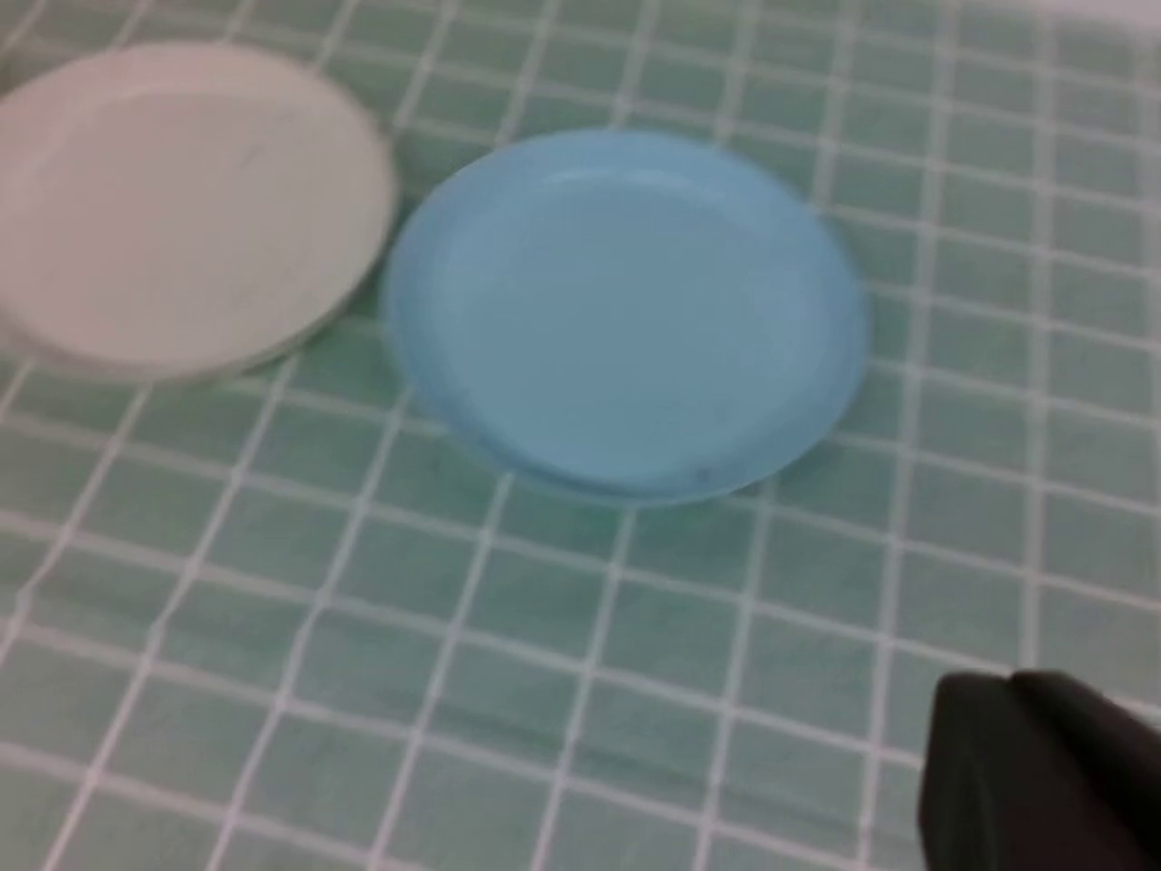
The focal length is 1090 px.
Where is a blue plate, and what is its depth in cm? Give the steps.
Pixel: (626, 311)
Opposite edges: (393, 257), (863, 375)
Apparent span = sqrt((863 - 393)^2 + (375 - 257)^2) = 485 px
Actual span ≈ 19.9 cm
Distance = focal length * actual span / apparent span = 1090 * 19.9 / 485 = 44.7 cm
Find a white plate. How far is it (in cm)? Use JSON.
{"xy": [180, 198], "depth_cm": 46.9}
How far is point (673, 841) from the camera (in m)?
0.35
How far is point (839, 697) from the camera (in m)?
0.38
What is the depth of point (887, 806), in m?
0.36
